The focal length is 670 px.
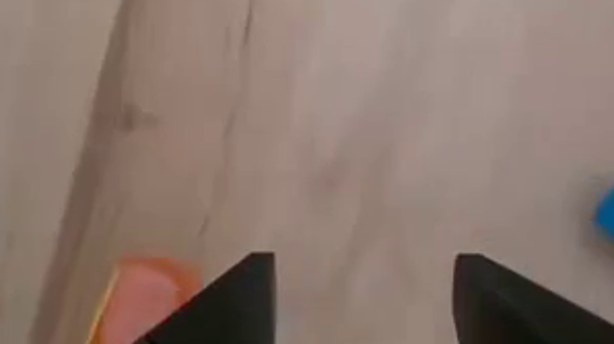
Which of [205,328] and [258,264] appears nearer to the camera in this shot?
[205,328]

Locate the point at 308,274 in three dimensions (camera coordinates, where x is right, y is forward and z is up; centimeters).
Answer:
(0.0, 16.3, -2.5)

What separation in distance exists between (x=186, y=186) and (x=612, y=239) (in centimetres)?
10.6

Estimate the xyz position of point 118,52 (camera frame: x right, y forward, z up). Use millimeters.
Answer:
(-46, 163, 29)

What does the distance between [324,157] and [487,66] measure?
4.6cm

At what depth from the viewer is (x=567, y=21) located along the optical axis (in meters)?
0.17

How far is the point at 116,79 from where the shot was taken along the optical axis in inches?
6.42

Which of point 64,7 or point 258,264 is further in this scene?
point 64,7

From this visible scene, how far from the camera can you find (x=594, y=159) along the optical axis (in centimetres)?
16.4

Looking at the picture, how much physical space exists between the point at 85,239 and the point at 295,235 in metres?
0.05

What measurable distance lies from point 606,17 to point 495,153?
0.144ft

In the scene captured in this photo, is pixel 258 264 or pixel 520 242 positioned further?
pixel 520 242

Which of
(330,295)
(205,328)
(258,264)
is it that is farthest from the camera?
(330,295)

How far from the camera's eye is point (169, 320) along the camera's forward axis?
0.08 meters

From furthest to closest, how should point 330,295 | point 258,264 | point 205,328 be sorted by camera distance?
point 330,295 > point 258,264 > point 205,328

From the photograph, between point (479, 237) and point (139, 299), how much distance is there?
8.2 cm

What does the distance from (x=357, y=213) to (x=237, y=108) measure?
3.9 centimetres

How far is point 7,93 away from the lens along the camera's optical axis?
16.3cm

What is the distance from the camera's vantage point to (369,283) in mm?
163

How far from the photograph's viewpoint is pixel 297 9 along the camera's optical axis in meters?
0.16

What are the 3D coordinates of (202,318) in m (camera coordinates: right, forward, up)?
(-0.013, 0.081, -0.018)

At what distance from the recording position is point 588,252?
0.16 meters

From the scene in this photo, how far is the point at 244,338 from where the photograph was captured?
0.08 m
